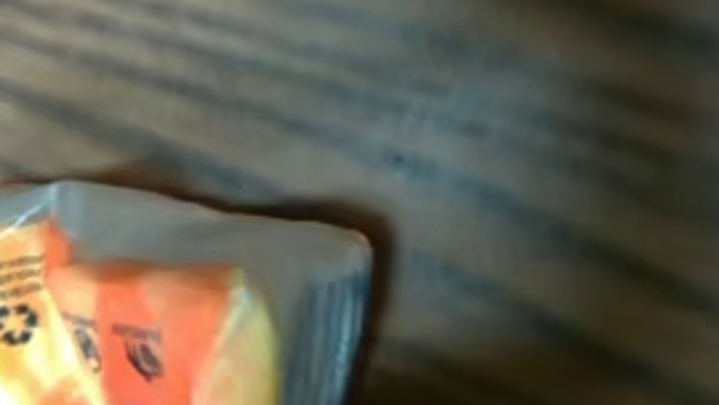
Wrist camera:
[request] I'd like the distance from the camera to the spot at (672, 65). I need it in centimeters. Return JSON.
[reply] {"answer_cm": 8.8}
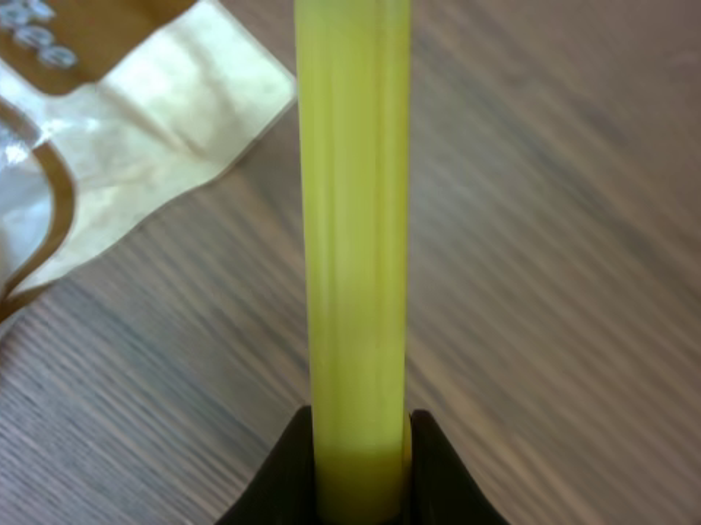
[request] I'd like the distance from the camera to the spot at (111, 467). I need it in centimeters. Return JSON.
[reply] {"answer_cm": 18.4}
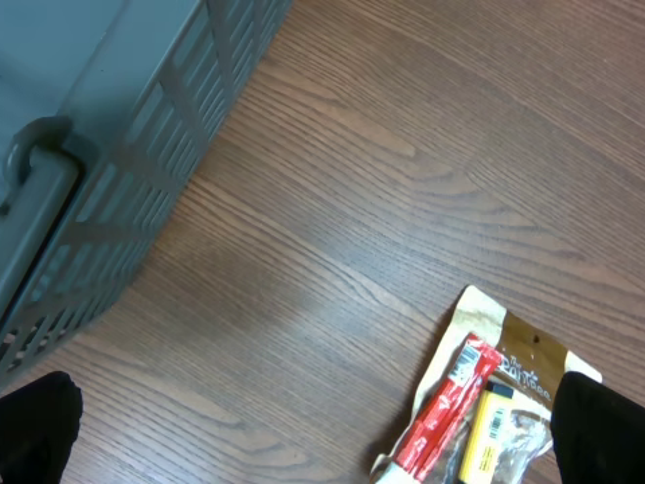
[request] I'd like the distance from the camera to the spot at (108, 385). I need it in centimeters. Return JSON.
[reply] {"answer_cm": 36.7}
